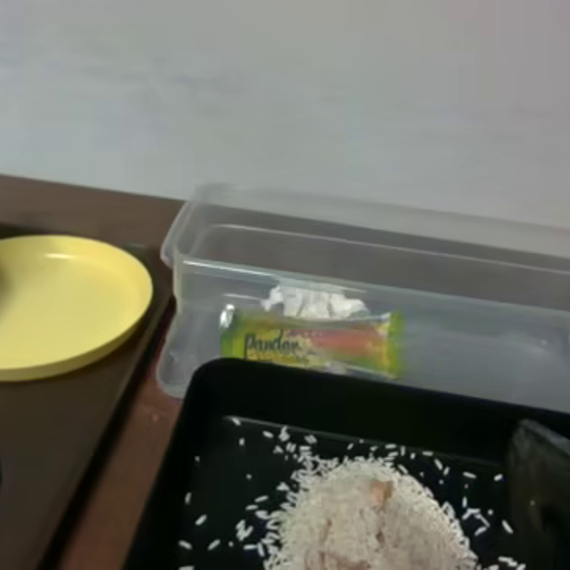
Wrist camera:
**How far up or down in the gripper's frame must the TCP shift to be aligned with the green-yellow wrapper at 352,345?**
down 119 mm

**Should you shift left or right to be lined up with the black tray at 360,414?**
right

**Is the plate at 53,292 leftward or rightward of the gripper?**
left

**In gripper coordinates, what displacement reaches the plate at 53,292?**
left 156 mm, then down 110 mm, then forward 306 mm

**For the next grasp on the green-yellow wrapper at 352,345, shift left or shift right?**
right

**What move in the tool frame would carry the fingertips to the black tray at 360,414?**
right 70 mm, then down 128 mm, then forward 175 mm

